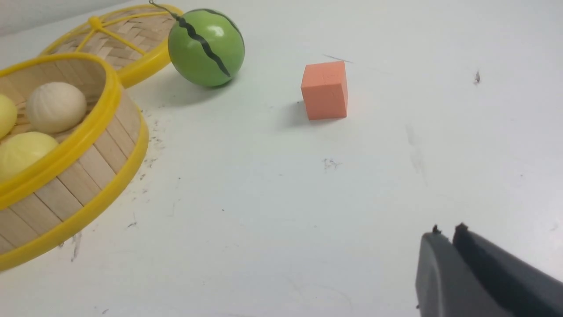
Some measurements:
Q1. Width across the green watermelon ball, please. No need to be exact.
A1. 72 millimeters

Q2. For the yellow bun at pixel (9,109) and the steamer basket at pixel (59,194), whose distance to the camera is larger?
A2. the yellow bun

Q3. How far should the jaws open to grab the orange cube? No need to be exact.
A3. 36 millimeters

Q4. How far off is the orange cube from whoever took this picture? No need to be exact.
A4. 315 millimeters

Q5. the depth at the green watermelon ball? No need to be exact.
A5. 367 millimeters

